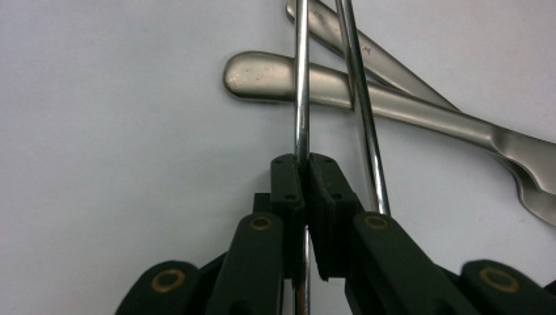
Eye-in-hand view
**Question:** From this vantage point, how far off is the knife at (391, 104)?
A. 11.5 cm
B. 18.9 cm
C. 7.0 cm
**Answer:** A. 11.5 cm

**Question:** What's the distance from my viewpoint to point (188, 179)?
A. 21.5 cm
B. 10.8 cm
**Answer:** B. 10.8 cm

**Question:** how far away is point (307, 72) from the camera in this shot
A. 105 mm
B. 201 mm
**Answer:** A. 105 mm

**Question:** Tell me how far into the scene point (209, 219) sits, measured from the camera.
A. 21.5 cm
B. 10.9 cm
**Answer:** B. 10.9 cm

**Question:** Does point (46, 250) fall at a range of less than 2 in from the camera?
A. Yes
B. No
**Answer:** B. No

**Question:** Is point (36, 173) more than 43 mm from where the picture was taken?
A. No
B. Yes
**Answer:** B. Yes

